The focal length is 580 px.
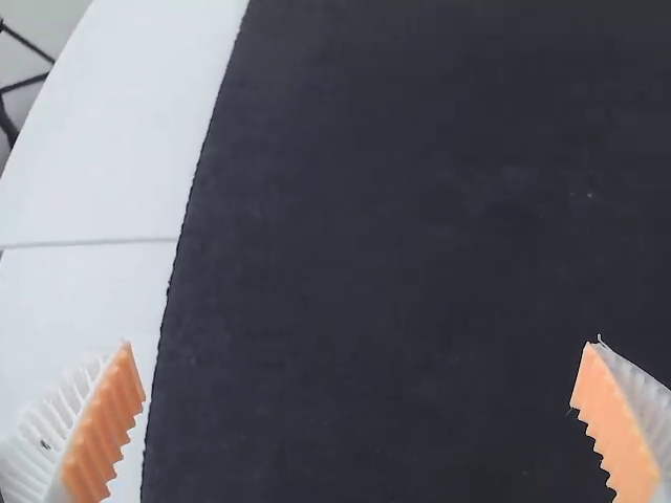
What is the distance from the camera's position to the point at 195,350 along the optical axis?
371 mm

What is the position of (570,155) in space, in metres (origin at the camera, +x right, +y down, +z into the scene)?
(0.162, -0.082, 0.416)

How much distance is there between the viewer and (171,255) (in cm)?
42.5

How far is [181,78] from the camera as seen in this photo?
1.706 ft

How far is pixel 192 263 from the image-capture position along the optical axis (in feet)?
1.325

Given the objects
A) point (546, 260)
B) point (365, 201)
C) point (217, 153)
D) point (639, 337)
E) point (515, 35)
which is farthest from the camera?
point (515, 35)

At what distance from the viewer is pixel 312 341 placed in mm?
366

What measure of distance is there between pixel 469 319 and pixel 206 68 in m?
0.353

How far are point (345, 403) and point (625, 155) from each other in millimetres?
287

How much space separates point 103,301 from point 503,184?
0.318 meters

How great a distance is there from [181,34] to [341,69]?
210 millimetres

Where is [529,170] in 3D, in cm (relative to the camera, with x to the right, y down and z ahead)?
(12.6, -6.8, 41.2)

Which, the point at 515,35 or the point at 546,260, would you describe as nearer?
the point at 546,260

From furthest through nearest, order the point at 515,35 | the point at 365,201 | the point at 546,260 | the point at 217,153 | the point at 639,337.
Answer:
1. the point at 515,35
2. the point at 217,153
3. the point at 365,201
4. the point at 546,260
5. the point at 639,337

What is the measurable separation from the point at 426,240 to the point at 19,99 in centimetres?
210.2

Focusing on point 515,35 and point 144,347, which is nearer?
point 144,347

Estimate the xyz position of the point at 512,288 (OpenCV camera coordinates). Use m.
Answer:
(0.098, 0.017, 0.369)

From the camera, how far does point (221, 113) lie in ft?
1.556

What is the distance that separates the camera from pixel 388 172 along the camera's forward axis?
0.423m

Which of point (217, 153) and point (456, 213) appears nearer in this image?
point (456, 213)

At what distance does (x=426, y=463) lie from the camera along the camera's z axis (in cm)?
32.2

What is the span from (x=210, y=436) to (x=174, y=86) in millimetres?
343

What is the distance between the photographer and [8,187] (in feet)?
1.609
